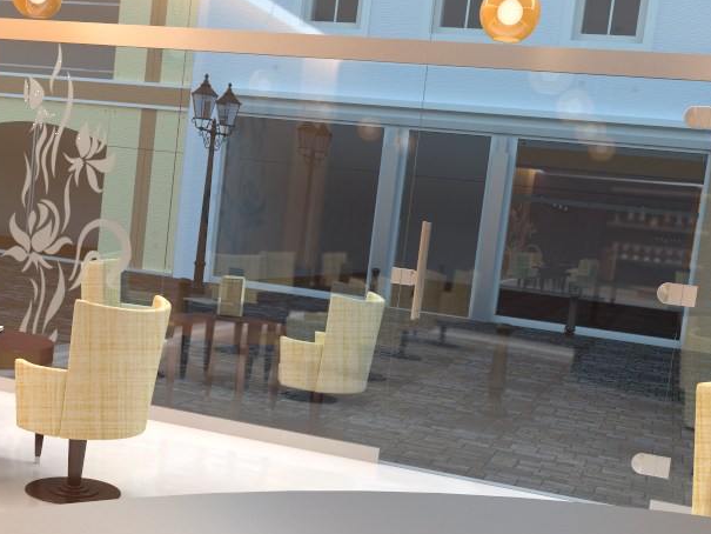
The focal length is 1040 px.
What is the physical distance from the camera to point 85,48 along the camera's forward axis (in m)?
7.15

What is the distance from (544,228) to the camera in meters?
6.28

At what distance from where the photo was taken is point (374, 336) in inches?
259

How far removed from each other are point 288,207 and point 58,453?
6.98ft

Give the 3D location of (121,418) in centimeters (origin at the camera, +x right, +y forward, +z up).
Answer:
(-112, 490, -72)

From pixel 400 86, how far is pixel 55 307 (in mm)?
2859

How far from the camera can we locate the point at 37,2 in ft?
19.9

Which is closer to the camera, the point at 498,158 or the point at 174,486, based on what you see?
the point at 174,486

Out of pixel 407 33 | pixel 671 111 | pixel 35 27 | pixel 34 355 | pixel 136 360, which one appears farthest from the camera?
pixel 35 27

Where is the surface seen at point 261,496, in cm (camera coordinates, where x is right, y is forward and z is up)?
(-14, 155, -35)

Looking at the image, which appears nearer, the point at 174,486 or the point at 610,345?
the point at 174,486

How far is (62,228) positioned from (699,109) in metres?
4.19

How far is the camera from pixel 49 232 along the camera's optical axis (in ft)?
23.8

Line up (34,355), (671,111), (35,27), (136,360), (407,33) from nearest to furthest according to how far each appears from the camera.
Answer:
1. (136,360)
2. (34,355)
3. (671,111)
4. (407,33)
5. (35,27)

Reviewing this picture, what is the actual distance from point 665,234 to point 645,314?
47 cm

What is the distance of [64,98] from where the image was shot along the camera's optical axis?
7.20 m

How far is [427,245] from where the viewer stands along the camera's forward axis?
6488 mm

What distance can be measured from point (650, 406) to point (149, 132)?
365 centimetres

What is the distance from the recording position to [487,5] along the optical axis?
5318 mm

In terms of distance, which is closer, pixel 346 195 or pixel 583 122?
pixel 583 122

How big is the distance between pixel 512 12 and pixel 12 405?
4165 mm

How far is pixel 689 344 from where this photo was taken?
606cm

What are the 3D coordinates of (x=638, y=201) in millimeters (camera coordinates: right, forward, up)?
(1620, 6134, 369)
